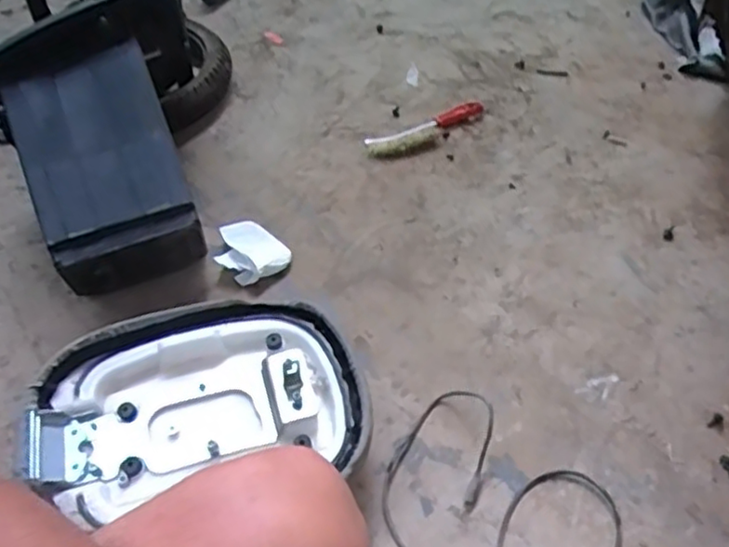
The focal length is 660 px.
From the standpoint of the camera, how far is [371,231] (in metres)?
0.972

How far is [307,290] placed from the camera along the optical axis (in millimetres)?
905

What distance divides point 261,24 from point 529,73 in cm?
51.4

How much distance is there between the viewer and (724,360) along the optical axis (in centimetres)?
84.0

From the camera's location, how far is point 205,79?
1.092 metres

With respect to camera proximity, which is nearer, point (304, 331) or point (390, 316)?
point (304, 331)

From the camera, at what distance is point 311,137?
3.598ft

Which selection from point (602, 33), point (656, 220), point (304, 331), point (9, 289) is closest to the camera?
point (304, 331)

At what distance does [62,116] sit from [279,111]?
16.17 inches

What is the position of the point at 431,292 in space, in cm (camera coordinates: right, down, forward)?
(9.3, 2.6, 91.3)

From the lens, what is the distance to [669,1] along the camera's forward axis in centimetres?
134.1

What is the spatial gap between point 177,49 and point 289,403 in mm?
612

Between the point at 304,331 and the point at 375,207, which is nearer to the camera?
the point at 304,331

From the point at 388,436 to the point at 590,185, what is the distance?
0.544 metres

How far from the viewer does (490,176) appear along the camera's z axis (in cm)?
105.7

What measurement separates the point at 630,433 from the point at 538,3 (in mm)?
967

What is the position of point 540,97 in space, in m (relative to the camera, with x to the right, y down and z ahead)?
(0.319, -0.319, 1.190)

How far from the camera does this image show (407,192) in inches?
40.09

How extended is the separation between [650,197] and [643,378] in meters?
0.338

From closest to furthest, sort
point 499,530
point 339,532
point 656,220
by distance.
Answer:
point 339,532 < point 499,530 < point 656,220

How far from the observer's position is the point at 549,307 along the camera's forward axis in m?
0.895

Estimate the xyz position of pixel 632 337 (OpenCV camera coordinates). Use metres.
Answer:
(0.351, 0.083, 0.862)
